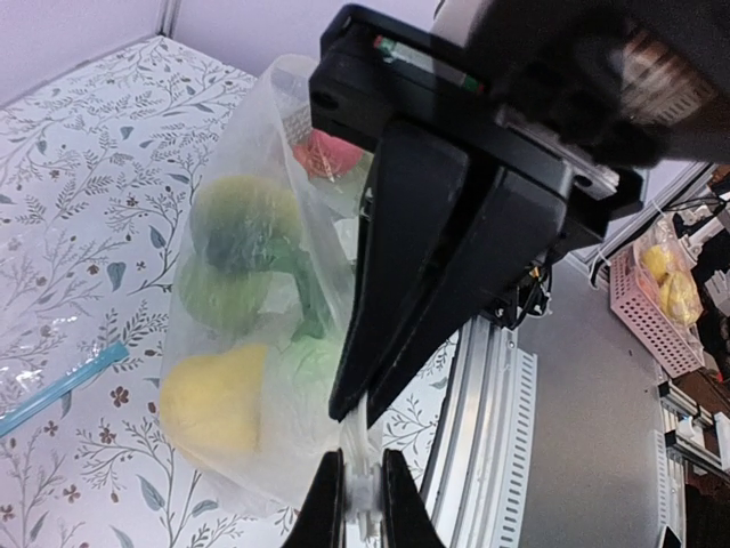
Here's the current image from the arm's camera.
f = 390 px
distance camera point <630, 219>
633 millimetres
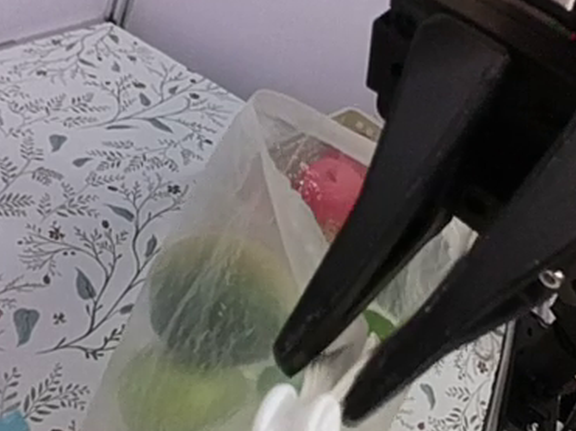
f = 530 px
distance camera point <264, 64>
739 millimetres
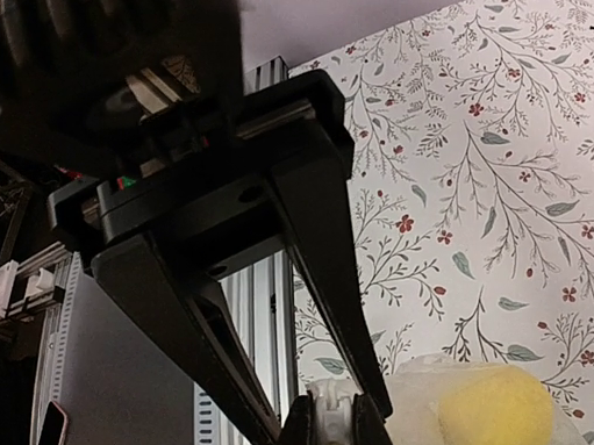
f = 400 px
distance camera point <574, 415>
233 millimetres
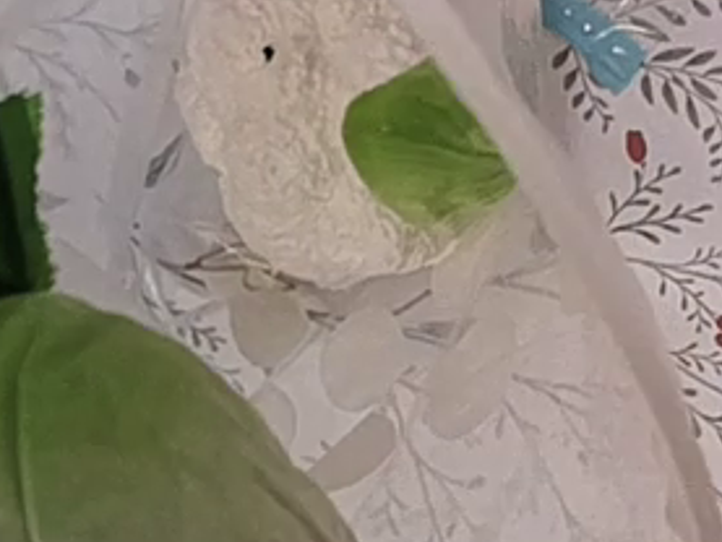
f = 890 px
distance camera point <129, 241>
316 millimetres
